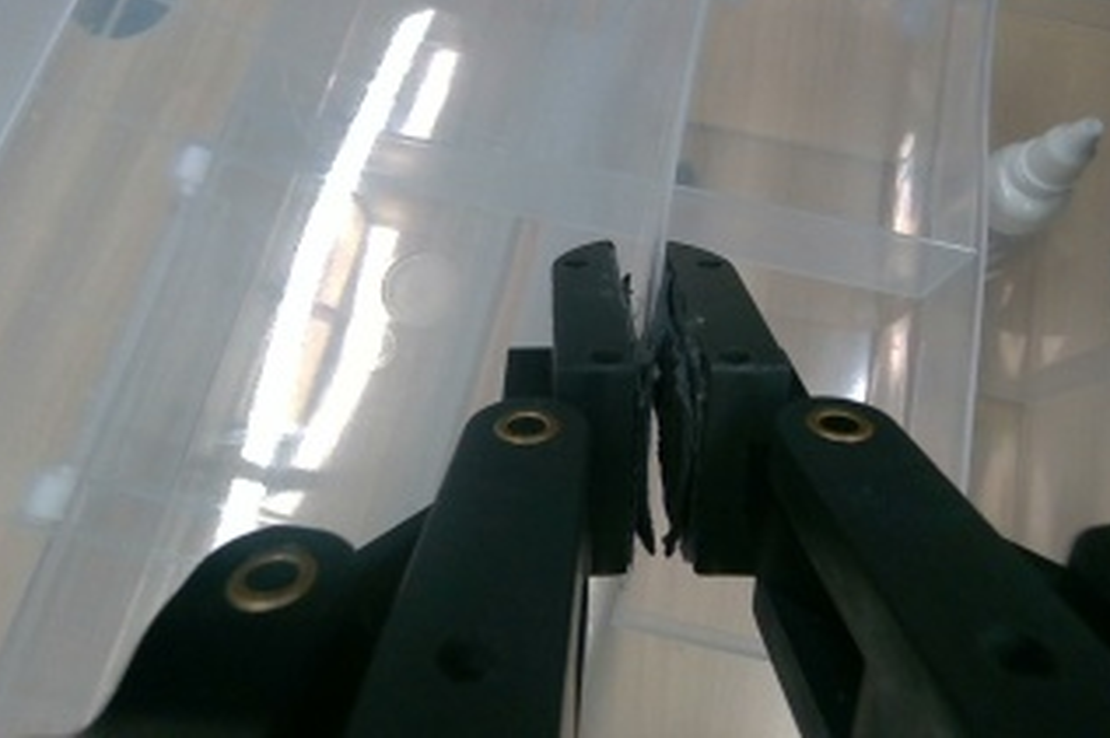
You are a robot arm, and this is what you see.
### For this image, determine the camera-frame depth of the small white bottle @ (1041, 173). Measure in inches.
The small white bottle @ (1041, 173) sits about 9.6 inches away.

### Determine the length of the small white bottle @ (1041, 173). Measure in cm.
Approximately 4.6 centimeters.

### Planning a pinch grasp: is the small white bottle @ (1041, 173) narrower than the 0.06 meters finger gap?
yes

